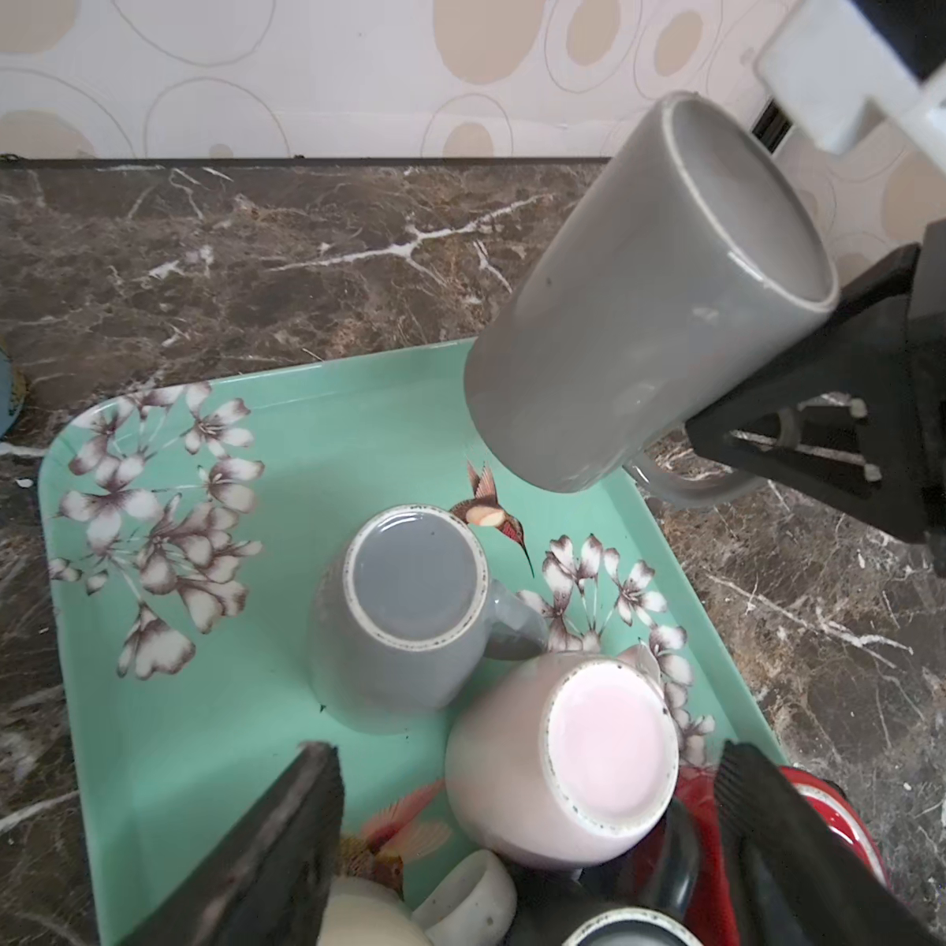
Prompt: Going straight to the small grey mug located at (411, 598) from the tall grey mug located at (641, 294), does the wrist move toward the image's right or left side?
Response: left

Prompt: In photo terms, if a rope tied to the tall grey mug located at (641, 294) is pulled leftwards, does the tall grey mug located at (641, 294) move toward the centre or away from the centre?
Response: toward the centre

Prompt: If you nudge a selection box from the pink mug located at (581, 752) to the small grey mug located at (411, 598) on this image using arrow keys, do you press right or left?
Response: left

